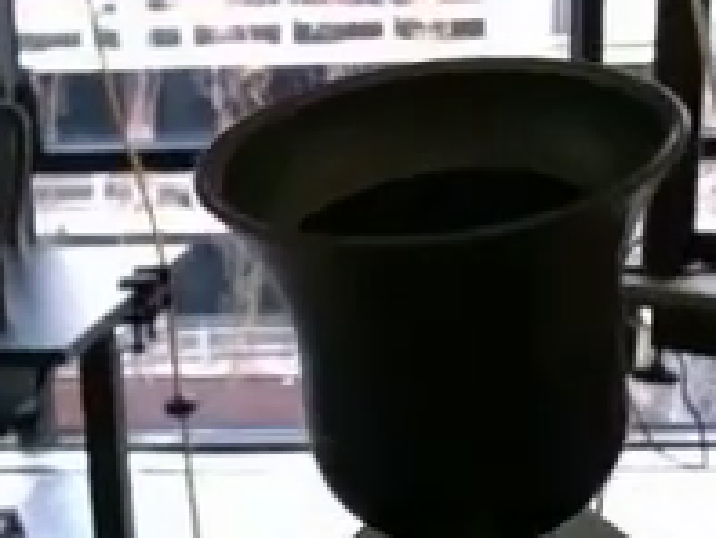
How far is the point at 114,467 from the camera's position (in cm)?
203.5

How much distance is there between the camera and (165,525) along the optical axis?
272.3 cm

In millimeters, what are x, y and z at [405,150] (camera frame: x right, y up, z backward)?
(4, 10, -101)

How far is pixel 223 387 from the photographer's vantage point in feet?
10.486

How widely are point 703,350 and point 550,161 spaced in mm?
947

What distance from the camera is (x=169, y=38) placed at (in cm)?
309.4

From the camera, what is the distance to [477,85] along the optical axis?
0.326 ft

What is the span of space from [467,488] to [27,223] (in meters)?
3.009

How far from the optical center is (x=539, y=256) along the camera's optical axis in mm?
78

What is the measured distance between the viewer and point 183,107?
3.120 metres

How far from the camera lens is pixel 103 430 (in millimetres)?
2004

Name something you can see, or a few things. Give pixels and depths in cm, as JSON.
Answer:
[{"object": "small cup", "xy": [445, 263], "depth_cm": 7.8}]

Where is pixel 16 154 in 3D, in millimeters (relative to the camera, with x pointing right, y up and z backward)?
(-811, 268, -2821)

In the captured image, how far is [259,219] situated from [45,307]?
1828 millimetres
